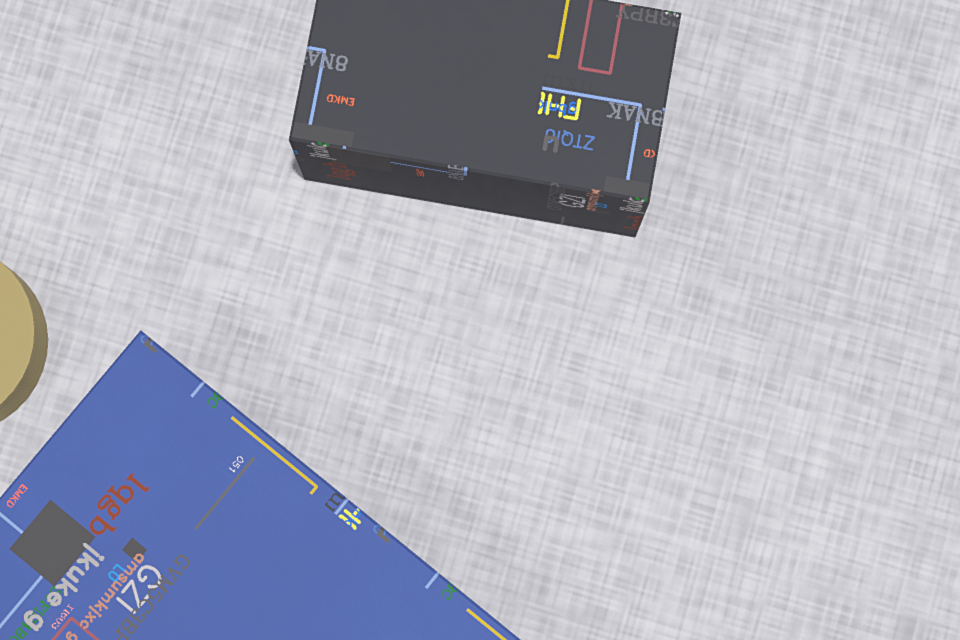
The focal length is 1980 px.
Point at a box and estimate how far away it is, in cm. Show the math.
Location: (490, 104)
Edge pixels: (304, 63), (662, 125)
Span in the image = √((662 - 304)² + (125 - 63)²) = 363 px
True span ≈ 10.1 cm
Depth = focal length × true span / span in the image = 1980 × 10.1 / 363 = 55.1 cm
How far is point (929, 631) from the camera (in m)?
0.577
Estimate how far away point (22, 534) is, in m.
0.543
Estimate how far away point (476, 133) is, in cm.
54.6
